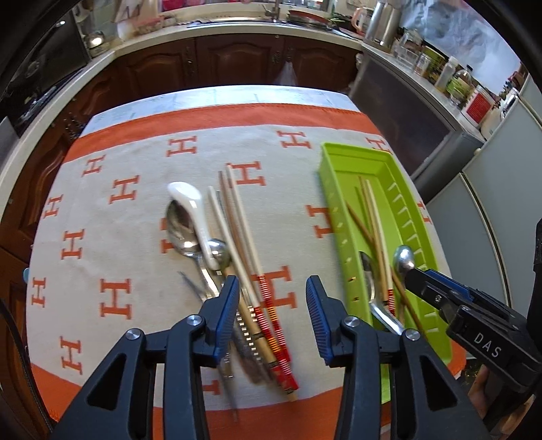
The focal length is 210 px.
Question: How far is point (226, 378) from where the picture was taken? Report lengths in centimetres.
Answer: That's 15.8cm.

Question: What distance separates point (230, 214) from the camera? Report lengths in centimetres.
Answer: Roughly 23.4cm.

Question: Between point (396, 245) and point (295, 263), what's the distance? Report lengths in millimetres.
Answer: Close to 145mm.

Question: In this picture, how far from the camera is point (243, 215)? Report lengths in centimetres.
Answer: It's 23.5cm away.

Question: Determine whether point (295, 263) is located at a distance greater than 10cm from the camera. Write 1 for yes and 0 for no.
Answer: 1

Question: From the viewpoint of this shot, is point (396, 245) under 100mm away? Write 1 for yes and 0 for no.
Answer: 0

